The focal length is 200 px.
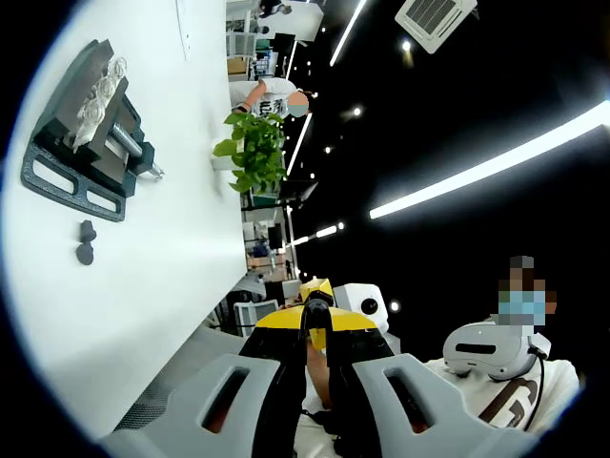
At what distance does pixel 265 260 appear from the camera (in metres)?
5.263

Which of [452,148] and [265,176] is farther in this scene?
[452,148]

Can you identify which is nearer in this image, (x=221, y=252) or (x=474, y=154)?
(x=221, y=252)

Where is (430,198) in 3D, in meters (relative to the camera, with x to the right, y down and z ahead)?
(1.452, -0.279, 2.177)

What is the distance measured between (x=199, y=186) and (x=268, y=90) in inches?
43.44

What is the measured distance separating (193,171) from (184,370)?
448mm

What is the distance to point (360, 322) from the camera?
0.287 ft

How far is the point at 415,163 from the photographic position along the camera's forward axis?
99.95 inches

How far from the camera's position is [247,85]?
122.7cm

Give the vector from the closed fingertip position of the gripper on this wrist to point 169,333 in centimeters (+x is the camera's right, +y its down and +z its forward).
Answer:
(-21.1, 10.4, 8.7)

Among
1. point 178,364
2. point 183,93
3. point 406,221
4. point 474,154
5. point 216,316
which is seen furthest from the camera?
point 406,221

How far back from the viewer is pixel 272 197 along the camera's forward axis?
2043 millimetres

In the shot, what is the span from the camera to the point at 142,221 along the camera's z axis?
0.638ft

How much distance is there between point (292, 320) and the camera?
3.67 inches

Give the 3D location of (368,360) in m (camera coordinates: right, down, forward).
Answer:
(0.021, 0.053, 0.061)

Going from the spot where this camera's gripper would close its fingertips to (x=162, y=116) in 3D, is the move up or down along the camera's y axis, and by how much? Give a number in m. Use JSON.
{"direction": "up", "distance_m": 0.235}

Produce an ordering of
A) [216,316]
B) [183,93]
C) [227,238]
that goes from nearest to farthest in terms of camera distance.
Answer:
[183,93] < [227,238] < [216,316]

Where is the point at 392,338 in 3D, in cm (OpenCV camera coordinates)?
(137.6, 201.3, 286.7)

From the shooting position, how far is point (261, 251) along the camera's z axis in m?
5.150

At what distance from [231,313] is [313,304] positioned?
3072 mm

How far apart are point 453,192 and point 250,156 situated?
240.9 centimetres

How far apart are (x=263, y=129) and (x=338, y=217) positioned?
4140mm

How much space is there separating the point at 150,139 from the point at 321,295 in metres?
0.308

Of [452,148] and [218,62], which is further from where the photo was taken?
[452,148]

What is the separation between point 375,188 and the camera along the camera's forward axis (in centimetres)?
344.7

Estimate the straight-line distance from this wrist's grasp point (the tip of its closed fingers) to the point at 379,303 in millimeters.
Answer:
159

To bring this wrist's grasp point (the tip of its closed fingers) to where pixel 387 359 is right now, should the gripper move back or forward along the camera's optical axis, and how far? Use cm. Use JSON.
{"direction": "back", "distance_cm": 5.9}
